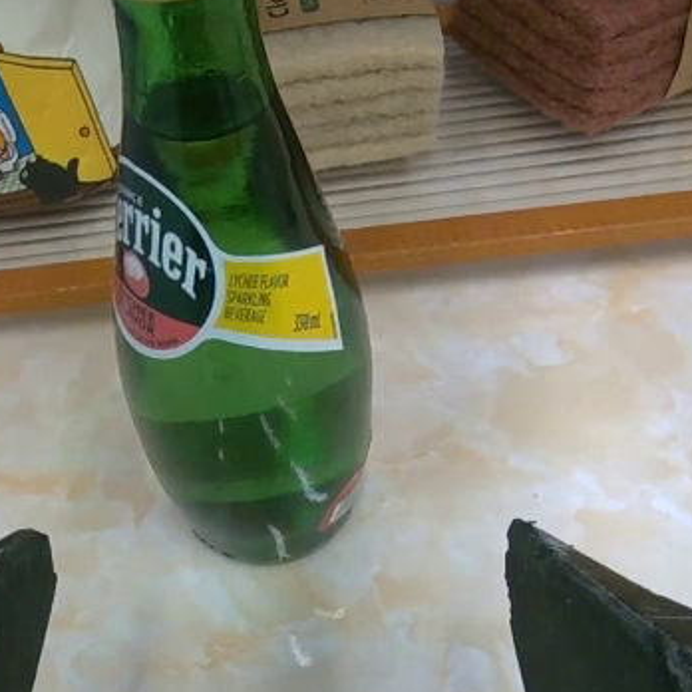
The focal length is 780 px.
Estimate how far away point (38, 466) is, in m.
0.287
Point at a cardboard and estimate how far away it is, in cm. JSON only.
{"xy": [283, 8], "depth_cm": 31.5}
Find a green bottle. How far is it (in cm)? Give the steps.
Position in the image: (239, 311)
Edge pixels: (117, 271), (345, 252)
Size in the image = √((345 - 117)² + (271 - 252)²) = 229 px
True size ≈ 5.1 cm
Depth = focal length × true size / size in the image = 780 × 5.1 / 229 = 17.4 cm
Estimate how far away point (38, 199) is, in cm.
33.8
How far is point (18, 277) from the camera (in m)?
0.313
